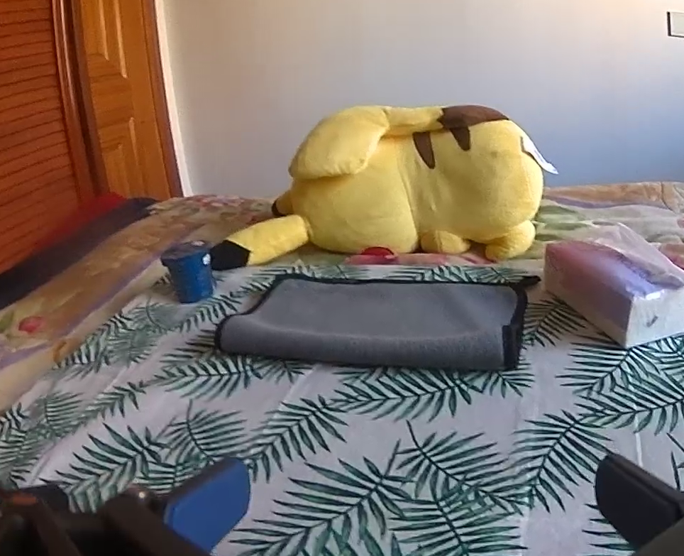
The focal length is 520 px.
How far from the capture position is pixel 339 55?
1.710 metres

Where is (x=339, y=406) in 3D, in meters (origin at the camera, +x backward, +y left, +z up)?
(-0.413, 0.003, -0.102)

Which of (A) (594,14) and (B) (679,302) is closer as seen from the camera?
(B) (679,302)

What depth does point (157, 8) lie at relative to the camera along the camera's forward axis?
181.9 centimetres

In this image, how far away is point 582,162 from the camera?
1.561 metres

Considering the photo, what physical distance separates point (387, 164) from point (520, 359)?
0.403 metres

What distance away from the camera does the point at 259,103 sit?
1.884 meters

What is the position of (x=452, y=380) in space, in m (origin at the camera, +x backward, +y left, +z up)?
(-0.424, -0.091, -0.084)

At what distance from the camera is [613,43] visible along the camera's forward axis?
1376 millimetres

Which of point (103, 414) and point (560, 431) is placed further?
point (103, 414)

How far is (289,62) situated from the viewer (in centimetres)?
178.0

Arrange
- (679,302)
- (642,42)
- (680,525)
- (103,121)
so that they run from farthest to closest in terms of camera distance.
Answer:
(103,121) → (642,42) → (679,302) → (680,525)

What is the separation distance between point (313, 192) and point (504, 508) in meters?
0.570

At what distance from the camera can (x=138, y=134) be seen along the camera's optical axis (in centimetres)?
183.7

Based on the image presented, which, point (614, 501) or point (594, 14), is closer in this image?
point (614, 501)

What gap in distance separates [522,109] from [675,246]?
3.401ft

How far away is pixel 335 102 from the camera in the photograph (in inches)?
70.37

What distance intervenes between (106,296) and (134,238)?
0.213 m

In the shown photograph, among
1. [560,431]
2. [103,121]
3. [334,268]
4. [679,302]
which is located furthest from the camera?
[103,121]

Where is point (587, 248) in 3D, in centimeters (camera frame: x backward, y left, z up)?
(-50.1, -25.1, 3.4)

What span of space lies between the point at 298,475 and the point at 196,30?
76.47 inches

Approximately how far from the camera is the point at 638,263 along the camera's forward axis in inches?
17.56

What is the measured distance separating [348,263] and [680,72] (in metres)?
1.346
